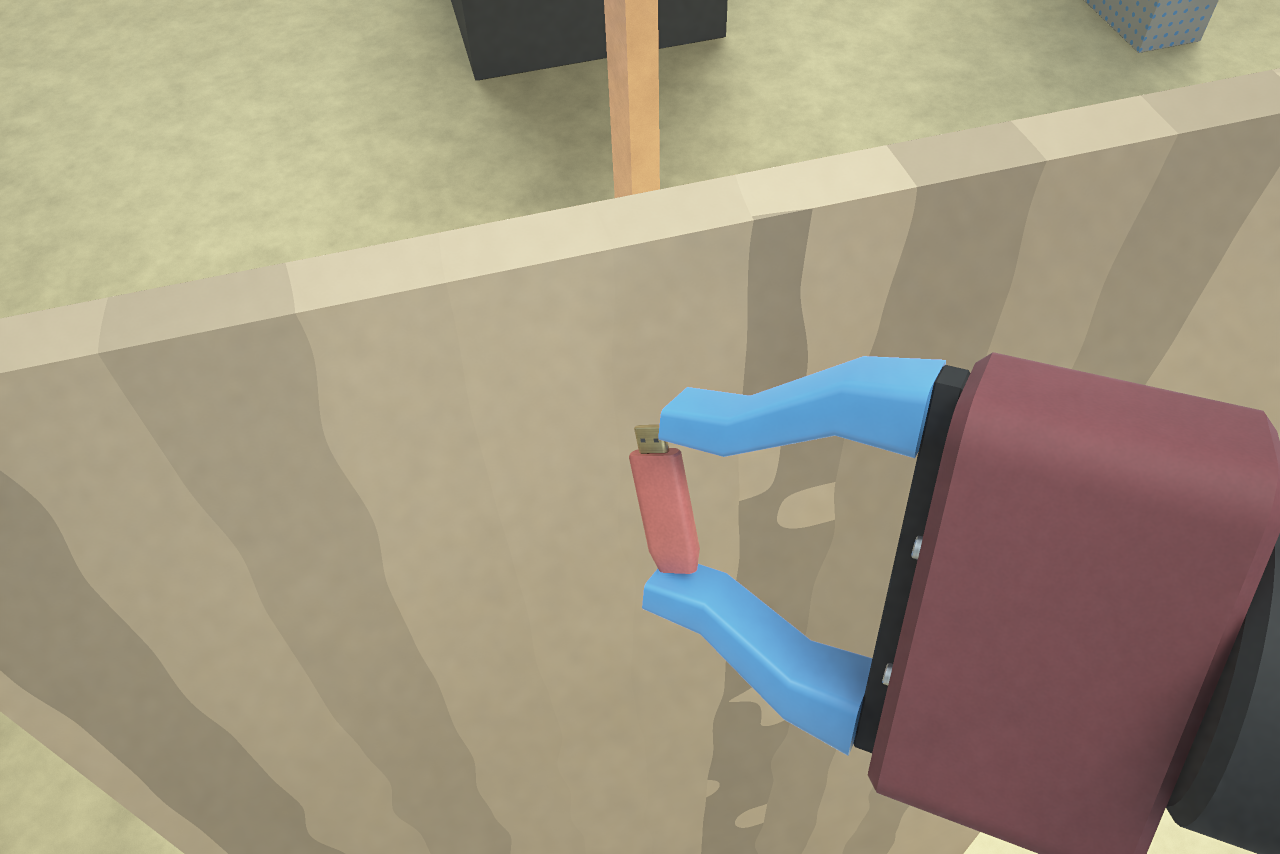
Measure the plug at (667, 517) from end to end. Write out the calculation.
Actual size ≈ 4.0 cm
Endpoints: (649, 425), (678, 572)
Size in the image = √((678 - 649)² + (572 - 425)²) = 150 px
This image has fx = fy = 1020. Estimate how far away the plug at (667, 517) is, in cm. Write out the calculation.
Distance = focal length · actual size / size in the image = 1020 · 4.0 / 150 = 27.2 cm
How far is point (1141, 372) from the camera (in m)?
0.393
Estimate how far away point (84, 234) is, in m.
1.826
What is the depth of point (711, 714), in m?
0.543
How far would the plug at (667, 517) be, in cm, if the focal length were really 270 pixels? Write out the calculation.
Distance = focal length · actual size / size in the image = 270 · 4.0 / 150 = 7.2 cm
